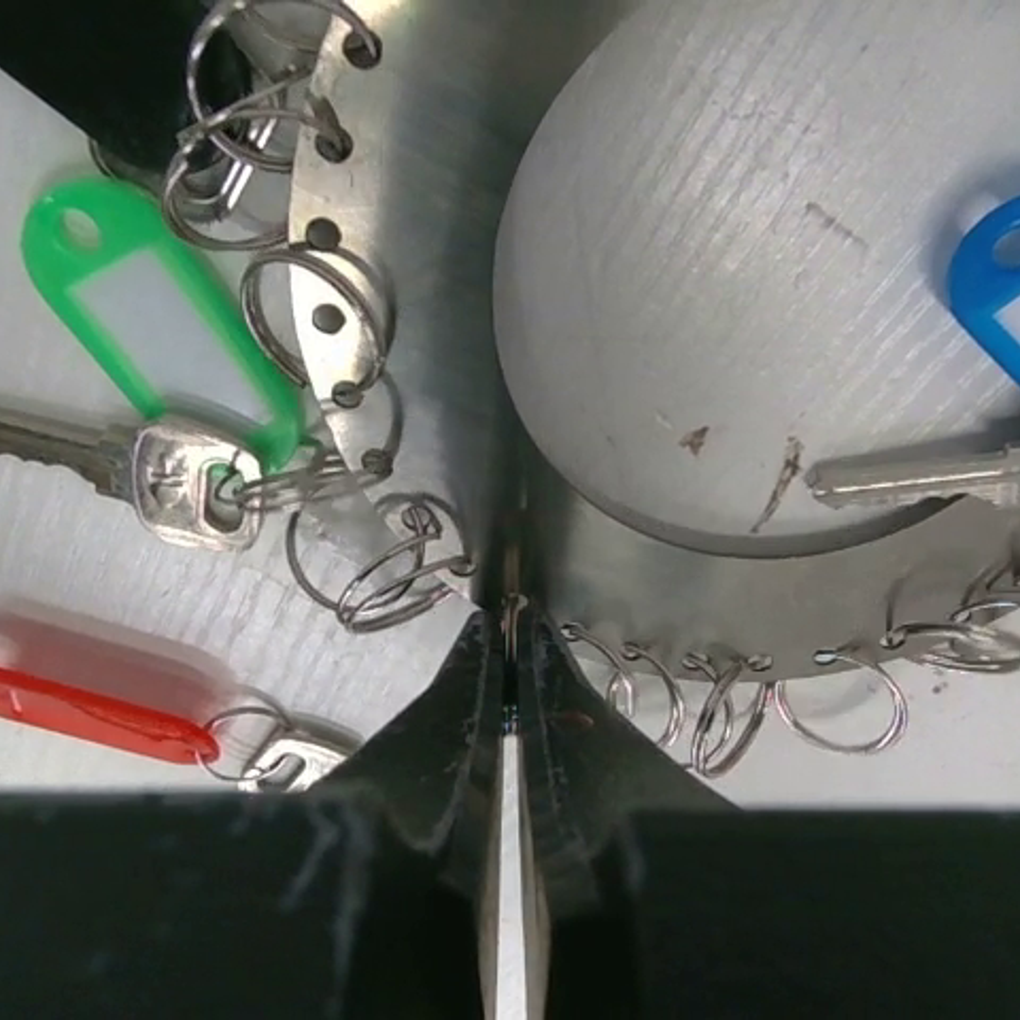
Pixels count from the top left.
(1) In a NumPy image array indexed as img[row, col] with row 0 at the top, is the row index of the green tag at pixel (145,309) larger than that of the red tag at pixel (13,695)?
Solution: no
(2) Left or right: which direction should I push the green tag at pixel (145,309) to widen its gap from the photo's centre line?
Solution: left
